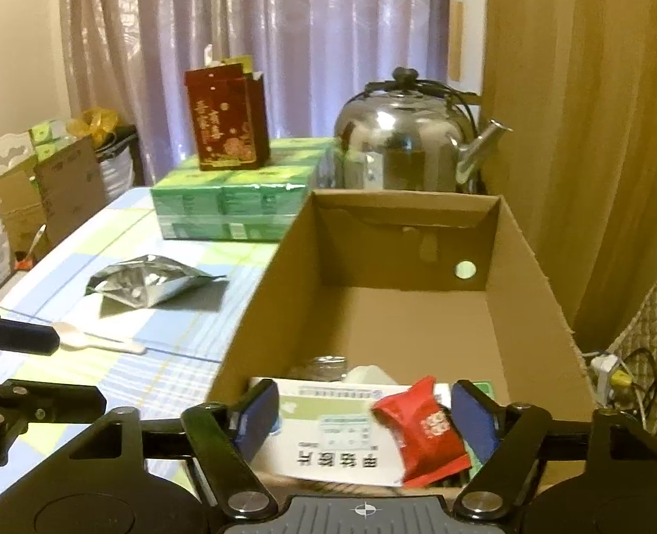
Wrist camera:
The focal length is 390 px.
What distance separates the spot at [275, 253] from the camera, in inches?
That's 13.0 inches.
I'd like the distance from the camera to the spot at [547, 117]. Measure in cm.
It's 60.0 centimetres away.
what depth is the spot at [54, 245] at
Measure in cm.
The depth is 113.4 centimetres.
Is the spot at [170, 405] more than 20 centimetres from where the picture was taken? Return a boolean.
True
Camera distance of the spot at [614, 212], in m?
I'd estimate 0.657 metres.
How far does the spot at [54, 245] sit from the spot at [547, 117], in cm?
My estimate is 144.9 centimetres.
